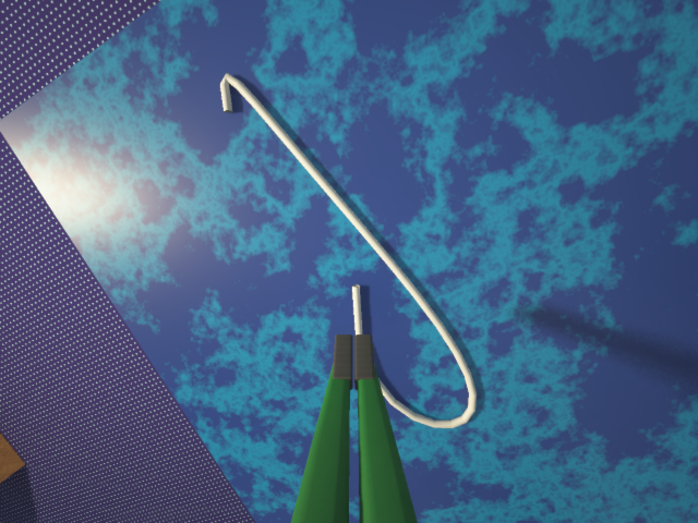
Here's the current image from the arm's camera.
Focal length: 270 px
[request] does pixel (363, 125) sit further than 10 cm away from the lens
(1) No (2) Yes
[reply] 2
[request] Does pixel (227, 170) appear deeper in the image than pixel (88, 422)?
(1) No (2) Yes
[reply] 1
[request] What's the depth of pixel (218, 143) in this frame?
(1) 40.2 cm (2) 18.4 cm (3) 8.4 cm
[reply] 2
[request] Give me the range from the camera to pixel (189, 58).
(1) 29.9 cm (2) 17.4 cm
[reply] 2
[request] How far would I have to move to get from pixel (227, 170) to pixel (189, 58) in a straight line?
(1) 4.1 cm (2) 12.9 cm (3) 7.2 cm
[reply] 3
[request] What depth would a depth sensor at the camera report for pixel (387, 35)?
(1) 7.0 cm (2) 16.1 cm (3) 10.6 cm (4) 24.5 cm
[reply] 2
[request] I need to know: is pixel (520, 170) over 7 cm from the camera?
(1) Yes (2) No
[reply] 1
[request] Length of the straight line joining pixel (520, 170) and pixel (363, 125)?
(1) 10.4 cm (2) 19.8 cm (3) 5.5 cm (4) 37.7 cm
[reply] 1
